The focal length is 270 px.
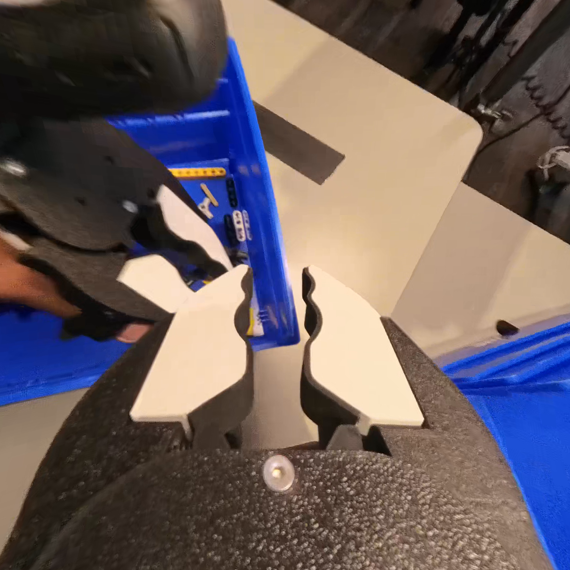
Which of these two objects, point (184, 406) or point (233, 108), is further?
point (233, 108)

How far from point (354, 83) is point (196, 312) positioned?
357 millimetres

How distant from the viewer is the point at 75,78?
0.069 metres

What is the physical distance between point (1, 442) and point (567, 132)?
2.362 metres

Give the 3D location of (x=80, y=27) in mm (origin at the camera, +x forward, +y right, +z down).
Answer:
(60, -47, -59)

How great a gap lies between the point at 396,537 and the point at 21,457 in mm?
281

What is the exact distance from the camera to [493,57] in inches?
57.45

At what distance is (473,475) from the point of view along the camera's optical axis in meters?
0.055

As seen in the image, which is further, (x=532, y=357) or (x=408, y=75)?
(x=408, y=75)

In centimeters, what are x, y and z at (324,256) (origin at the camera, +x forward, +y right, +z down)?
(26.6, 3.9, -2.8)

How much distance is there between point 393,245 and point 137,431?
27.1cm

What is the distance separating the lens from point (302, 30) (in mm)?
333

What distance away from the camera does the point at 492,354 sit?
0.237 metres

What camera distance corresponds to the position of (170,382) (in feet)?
0.227

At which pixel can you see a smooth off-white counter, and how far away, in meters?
(357, 181), 0.291 meters

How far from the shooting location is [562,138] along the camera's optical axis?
148.9 centimetres

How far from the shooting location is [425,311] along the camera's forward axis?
349 mm

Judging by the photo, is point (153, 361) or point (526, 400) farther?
point (526, 400)
